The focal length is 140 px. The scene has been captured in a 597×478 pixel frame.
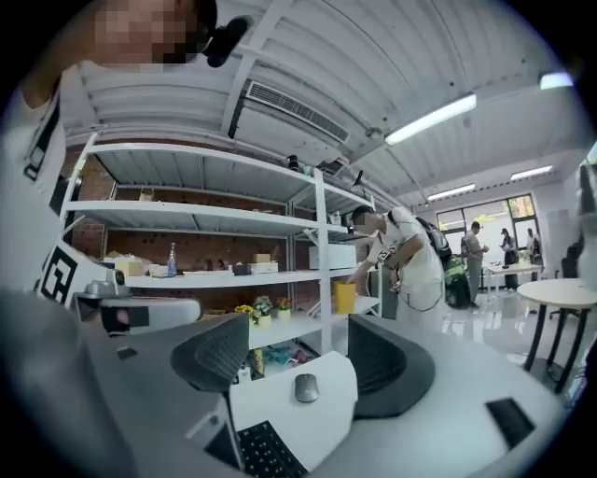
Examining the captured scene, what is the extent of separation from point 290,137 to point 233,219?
130.5cm

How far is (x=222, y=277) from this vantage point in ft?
2.491

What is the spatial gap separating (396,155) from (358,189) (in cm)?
119.0

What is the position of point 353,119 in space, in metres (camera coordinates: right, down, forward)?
(0.740, -1.683, 1.448)

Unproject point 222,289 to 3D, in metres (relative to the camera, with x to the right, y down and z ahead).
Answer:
(-0.764, 0.457, 1.307)

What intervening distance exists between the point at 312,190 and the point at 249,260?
1006 mm

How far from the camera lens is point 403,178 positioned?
266.6 centimetres

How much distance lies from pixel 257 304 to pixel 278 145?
1833 millimetres

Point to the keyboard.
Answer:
(263, 453)

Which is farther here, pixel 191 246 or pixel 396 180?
pixel 396 180

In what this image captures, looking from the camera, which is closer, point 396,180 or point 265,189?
point 265,189

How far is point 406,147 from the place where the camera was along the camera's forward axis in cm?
178.7

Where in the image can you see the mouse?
[307, 387]

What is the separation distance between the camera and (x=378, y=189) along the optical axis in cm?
253.3

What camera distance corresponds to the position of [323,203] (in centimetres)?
126.4

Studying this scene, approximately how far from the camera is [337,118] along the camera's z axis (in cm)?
145.9

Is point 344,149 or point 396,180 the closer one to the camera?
point 344,149

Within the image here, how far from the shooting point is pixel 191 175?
1.015 m

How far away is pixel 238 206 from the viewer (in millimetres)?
1490
